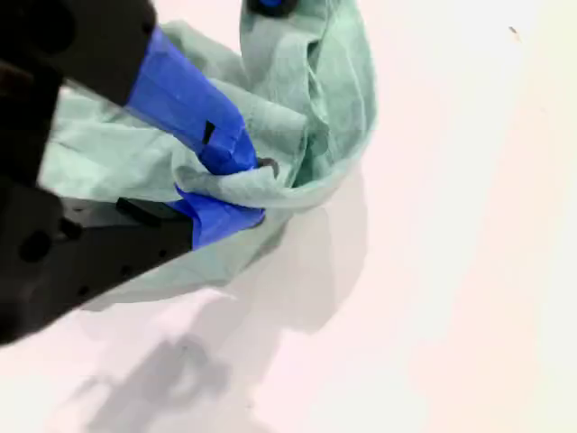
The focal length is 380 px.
Operator: I need to know: is the point at [412, 133] over 100 millimetres from the camera? True or false?
Robot: True
Operator: what depth is the point at [314, 217] at
Answer in a sentence.
Robot: The depth of the point at [314, 217] is 204 millimetres.
Operator: Find the distance between the point at [499, 73] and the camera. Answer in a sentence.
Robot: The distance between the lens and the point at [499, 73] is 203 millimetres.
Operator: What's the z-distance of the point at [352, 262] from the camera? Answer in a sentence.
Robot: The z-distance from the camera to the point at [352, 262] is 190 millimetres.
Operator: Estimate the distance from the camera to the point at [69, 324]. Answer in a sentence.
Robot: The point at [69, 324] appears at a camera distance of 224 millimetres.
Operator: What is the distance between the camera and the point at [416, 300]? Answer in a sentence.
Robot: The point at [416, 300] appears at a camera distance of 177 millimetres.
